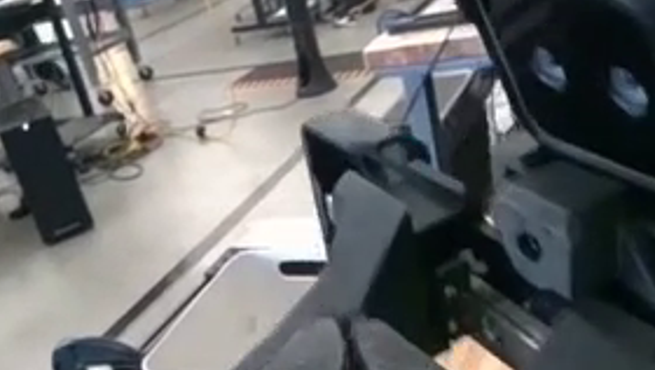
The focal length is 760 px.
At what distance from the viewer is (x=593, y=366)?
0.386 ft

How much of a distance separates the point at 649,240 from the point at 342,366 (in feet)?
0.254

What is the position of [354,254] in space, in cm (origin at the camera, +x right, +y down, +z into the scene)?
(0.6, 1.5, 16.8)

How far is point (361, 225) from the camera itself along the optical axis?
17.0cm

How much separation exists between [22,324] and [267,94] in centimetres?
260.5

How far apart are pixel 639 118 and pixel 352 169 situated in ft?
0.275

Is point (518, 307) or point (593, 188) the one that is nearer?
point (593, 188)

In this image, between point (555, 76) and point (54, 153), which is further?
point (54, 153)

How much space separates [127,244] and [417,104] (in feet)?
6.454

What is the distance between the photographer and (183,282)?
2892 mm

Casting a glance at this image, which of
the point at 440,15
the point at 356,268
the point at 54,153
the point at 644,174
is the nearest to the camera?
the point at 644,174

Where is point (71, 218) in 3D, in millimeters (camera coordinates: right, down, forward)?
(-1237, 164, 3576)

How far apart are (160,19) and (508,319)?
6257 millimetres

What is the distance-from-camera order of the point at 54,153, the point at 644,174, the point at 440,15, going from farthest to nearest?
1. the point at 54,153
2. the point at 440,15
3. the point at 644,174

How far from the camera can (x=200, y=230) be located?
3.323 meters

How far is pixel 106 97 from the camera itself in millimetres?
4880

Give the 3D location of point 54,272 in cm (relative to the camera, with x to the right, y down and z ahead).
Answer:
(-120.6, 38.8, 325.9)

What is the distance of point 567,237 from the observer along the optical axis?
13.9cm

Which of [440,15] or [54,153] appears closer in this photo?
[440,15]

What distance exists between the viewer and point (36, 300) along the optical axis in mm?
3026

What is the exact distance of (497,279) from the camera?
17.0 centimetres

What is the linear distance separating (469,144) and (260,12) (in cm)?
408.7

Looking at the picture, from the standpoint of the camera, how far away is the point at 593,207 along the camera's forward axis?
0.457 feet
